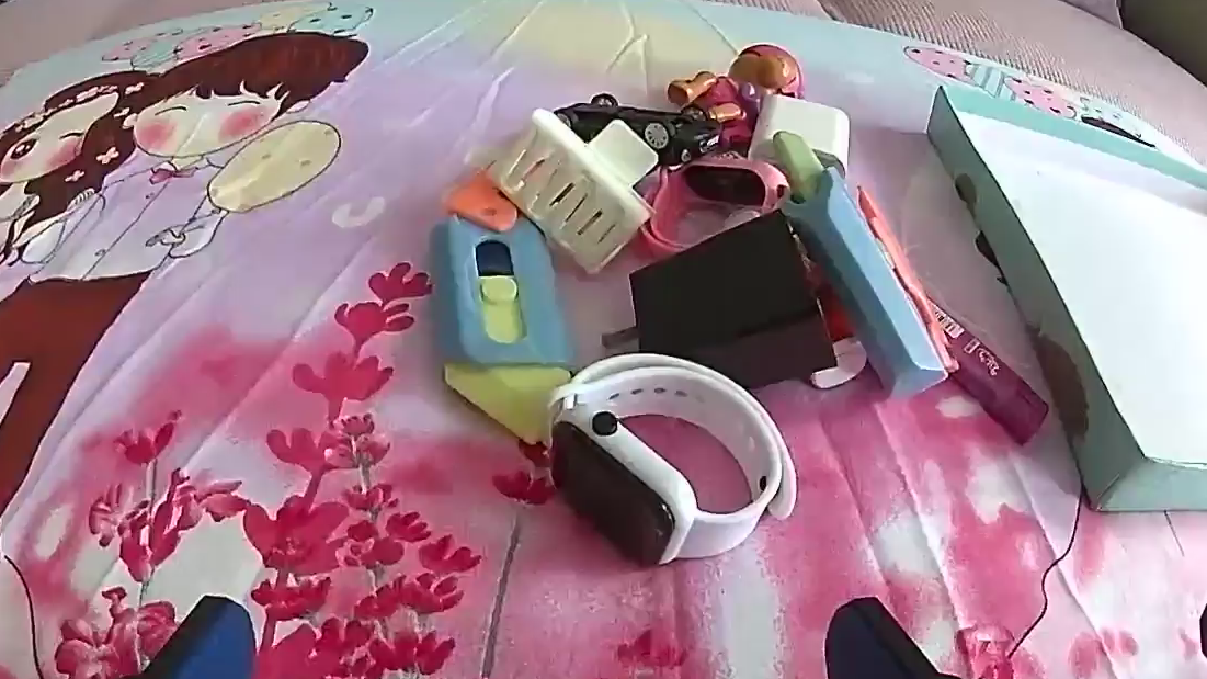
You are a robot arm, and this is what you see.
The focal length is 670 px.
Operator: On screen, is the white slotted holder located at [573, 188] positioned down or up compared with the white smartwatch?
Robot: Up
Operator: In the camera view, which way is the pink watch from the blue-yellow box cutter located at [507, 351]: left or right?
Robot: Right
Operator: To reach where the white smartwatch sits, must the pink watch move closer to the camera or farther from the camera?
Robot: Closer
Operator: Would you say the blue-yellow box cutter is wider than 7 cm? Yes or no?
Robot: No
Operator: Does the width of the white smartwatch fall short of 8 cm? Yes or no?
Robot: Yes
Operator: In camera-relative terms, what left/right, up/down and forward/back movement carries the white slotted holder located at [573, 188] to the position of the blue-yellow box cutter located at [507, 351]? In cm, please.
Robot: 2.0 cm left; 5.5 cm down; 2.1 cm back
